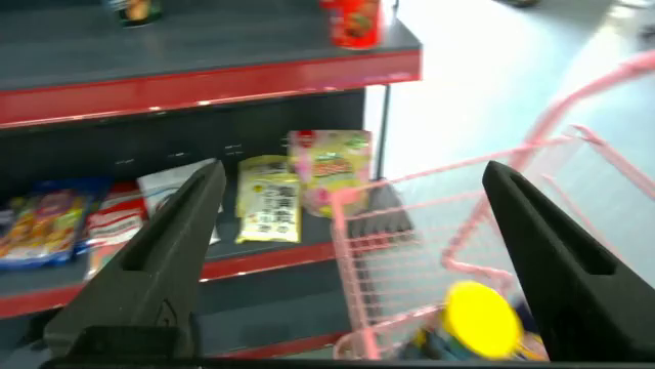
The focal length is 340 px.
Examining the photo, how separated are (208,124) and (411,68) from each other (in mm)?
528

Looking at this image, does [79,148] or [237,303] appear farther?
[237,303]

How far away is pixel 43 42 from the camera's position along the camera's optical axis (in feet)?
1.548

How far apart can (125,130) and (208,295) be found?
1.753 feet

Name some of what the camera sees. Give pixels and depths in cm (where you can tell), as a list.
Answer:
- yellow-lidded can (483, 320): 31.3 cm
- cart (430, 236)

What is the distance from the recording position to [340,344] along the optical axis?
0.900 metres

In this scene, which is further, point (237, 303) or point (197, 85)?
point (237, 303)

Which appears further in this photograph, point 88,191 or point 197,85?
point 88,191

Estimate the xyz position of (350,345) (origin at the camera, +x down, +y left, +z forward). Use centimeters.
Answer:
(42.3, -7.7, 91.1)

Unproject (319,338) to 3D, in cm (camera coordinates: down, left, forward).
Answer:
(41.4, 0.7, 93.4)

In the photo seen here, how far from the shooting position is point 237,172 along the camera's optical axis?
32.64 inches

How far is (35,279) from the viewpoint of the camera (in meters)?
0.671

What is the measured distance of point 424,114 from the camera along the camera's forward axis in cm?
177.3

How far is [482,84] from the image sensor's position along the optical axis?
190.3cm

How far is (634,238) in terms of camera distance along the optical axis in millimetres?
1208

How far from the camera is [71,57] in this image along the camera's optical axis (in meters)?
0.424

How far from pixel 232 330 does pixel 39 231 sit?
526 mm

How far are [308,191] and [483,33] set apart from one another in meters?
2.231
